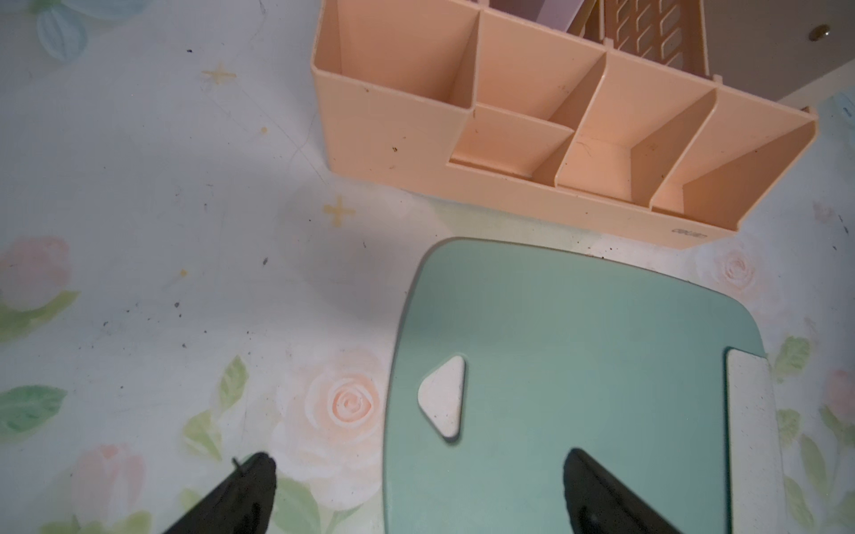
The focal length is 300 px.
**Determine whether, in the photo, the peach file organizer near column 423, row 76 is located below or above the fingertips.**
above

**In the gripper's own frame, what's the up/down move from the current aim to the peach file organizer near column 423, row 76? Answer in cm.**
11 cm up

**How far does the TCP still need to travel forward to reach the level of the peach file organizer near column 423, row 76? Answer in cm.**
roughly 19 cm

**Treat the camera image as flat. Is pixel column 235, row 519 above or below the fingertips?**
below

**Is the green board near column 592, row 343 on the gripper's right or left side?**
right

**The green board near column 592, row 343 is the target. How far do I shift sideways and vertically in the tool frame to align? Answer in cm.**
14 cm right, 7 cm down

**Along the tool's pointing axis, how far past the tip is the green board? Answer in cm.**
roughly 14 cm

